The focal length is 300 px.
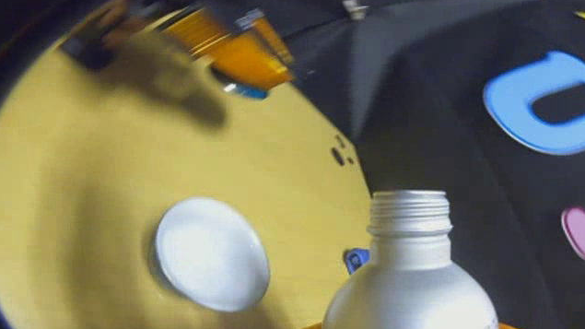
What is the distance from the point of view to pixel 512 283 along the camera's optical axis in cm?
33.4

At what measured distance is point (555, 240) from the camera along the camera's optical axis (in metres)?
0.303

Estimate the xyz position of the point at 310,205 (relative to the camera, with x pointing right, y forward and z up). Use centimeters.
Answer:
(2.4, 38.9, -6.1)

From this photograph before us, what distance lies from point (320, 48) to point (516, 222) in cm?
60.7

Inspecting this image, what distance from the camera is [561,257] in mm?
285

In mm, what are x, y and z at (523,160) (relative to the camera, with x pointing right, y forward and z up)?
(394, 395, 24)

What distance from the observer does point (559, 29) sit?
36.9 centimetres

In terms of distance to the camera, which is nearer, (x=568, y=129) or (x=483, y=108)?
(x=568, y=129)

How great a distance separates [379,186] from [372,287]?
22.50 inches

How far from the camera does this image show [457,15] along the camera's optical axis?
49.7 cm

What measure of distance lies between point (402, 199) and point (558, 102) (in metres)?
0.542

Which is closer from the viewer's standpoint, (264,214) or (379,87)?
(264,214)

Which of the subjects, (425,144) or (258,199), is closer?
(258,199)

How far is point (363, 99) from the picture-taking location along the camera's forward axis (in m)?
0.643

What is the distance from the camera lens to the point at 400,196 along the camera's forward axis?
82 millimetres

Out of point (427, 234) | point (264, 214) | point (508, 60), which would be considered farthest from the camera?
point (508, 60)

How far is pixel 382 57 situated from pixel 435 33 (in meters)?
0.131

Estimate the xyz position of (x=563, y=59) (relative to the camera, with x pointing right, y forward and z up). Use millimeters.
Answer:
(488, 367, 285)

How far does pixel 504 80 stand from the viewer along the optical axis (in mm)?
450

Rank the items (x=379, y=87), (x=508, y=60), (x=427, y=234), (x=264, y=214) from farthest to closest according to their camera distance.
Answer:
(x=379, y=87), (x=508, y=60), (x=264, y=214), (x=427, y=234)

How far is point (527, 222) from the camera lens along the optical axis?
354 mm

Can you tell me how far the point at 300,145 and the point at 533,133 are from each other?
41.5 centimetres

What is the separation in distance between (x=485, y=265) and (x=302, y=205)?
0.334m
